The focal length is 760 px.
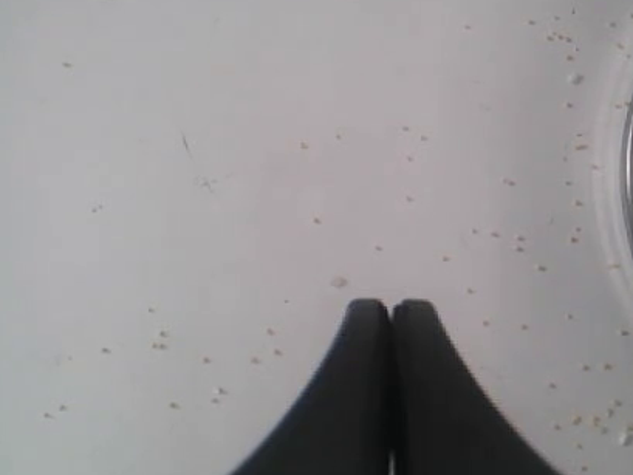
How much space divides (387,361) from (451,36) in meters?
0.195

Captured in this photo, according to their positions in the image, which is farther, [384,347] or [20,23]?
[20,23]

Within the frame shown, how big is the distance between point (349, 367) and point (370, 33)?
19.3 cm

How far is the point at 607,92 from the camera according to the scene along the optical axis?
0.872 ft

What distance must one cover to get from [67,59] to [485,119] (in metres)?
0.146

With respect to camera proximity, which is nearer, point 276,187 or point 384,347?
point 384,347

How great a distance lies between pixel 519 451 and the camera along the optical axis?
78 millimetres

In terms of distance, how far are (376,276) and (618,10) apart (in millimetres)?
132

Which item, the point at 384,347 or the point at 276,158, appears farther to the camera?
the point at 276,158

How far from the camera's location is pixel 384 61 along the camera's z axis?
0.872ft

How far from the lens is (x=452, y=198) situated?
0.264m

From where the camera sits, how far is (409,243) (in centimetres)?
26.3

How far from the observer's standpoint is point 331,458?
7.7 cm

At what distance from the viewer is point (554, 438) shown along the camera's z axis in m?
0.261

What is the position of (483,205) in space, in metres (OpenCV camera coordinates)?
(0.059, -0.011, 0.264)

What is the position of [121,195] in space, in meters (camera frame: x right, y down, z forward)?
(-0.065, -0.014, 0.263)

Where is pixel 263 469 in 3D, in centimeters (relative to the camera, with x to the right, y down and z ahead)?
(-0.5, 2.2, 7.6)

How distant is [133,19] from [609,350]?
0.658 feet

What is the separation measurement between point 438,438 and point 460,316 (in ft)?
0.610

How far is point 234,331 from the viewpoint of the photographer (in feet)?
0.859

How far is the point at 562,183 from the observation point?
265 millimetres
